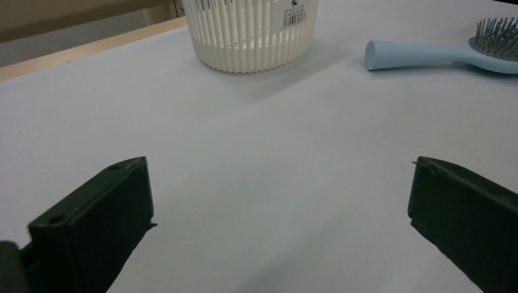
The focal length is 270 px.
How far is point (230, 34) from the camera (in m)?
0.26
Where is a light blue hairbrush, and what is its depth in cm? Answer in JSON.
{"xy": [488, 51], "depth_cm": 28.4}
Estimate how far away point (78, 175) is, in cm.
20.2
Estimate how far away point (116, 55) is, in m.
0.34
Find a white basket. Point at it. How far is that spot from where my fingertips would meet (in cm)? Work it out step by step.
Where the fingertips would meet: at (281, 164), depth ≈ 11.4 cm
White basket: at (251, 33), depth ≈ 26.1 cm
Forward = object depth − fingertip depth = 26.1 − 11.4 = 14.7 cm
Right of the fingertips ≈ -1.8 cm
Down from the fingertips ≈ -11.9 cm
Straight-line distance = √(forward² + right² + down²) = √(14.7² + (-1.8)² + (-11.9)²) = 19.0 cm
